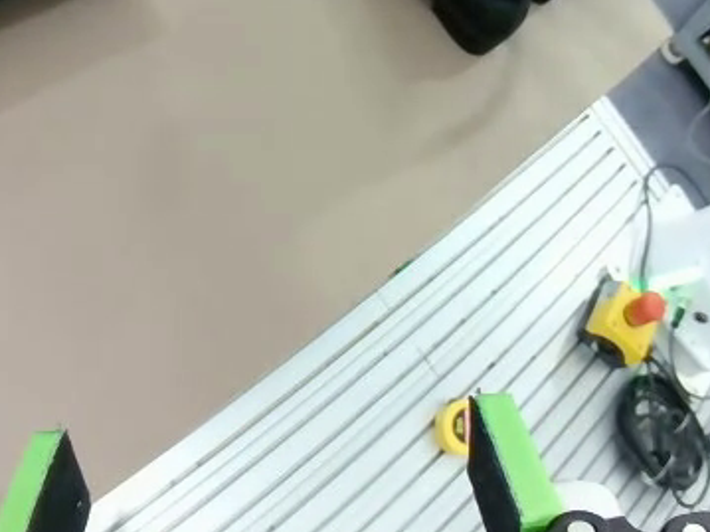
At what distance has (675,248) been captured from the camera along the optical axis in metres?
0.90

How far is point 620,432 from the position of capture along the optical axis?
0.84 metres

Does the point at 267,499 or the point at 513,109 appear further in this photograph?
the point at 513,109

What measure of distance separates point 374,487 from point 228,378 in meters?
0.25

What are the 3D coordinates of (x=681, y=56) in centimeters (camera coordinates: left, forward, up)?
(-124.6, 244.7, 75.9)

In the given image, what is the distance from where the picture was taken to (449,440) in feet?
2.39

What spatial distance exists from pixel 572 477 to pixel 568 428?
0.06m

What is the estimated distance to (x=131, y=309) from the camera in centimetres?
51.1

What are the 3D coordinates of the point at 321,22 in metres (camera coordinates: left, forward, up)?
(0.029, 0.668, 0.234)

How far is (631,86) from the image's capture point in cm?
232.2

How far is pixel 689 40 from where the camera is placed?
2.37 metres

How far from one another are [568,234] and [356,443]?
406 mm

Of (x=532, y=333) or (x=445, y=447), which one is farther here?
(x=532, y=333)

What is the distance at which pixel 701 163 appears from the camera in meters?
2.36

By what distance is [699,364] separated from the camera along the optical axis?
0.92m

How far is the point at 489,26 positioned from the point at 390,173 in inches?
7.46

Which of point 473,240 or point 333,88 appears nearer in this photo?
point 333,88

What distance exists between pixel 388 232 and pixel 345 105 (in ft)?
0.41

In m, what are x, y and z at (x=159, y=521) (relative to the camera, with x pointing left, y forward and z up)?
(0.170, 0.604, -0.232)

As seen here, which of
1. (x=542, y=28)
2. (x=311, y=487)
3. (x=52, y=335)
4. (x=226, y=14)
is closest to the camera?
(x=52, y=335)

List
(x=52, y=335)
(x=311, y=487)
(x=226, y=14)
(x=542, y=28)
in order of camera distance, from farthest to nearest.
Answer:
(x=542, y=28)
(x=311, y=487)
(x=226, y=14)
(x=52, y=335)

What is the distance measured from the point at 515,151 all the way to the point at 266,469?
402mm

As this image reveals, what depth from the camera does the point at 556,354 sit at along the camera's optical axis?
2.788 feet
